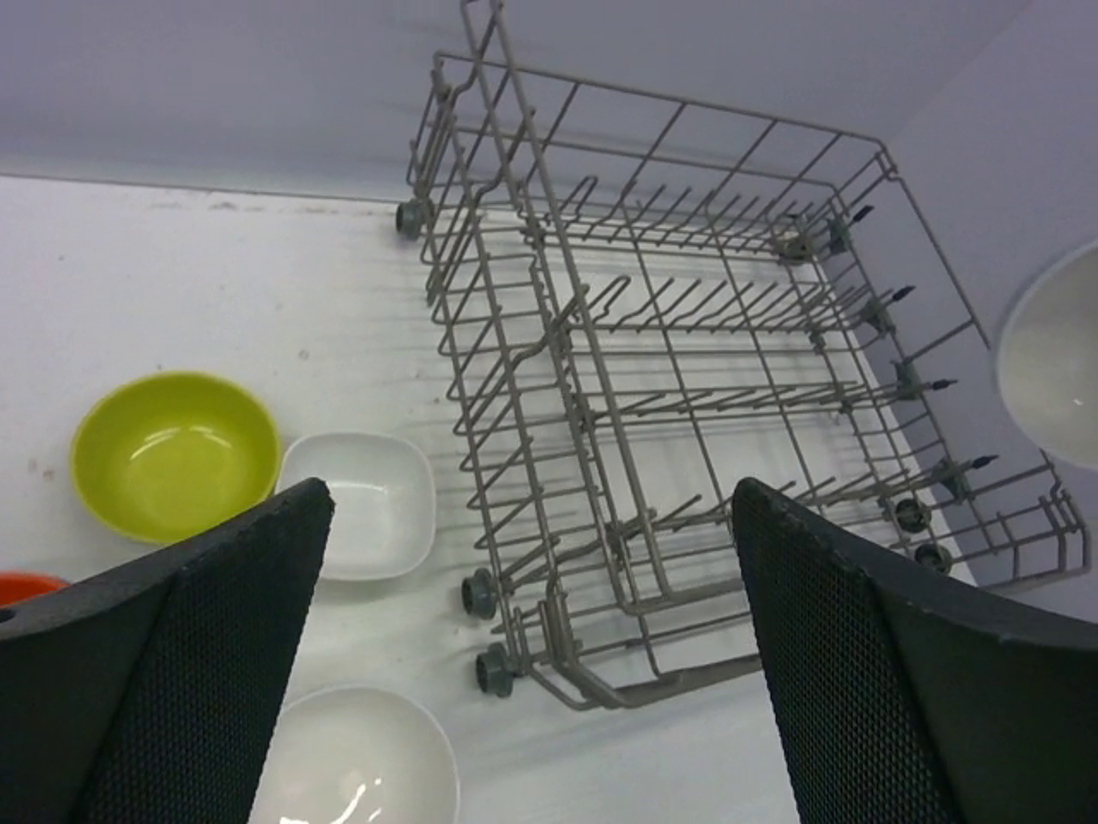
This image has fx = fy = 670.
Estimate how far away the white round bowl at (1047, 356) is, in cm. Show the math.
Actual size: about 17.7 cm
Opposite edges: (1047, 270), (1047, 450)
Apparent size = 450 - 270 = 180 px
Distance = focal length * actual size / apparent size = 670 * 17.7 / 180 = 65.9 cm
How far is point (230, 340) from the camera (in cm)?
49.8
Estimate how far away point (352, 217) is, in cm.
59.3
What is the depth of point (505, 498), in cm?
51.9
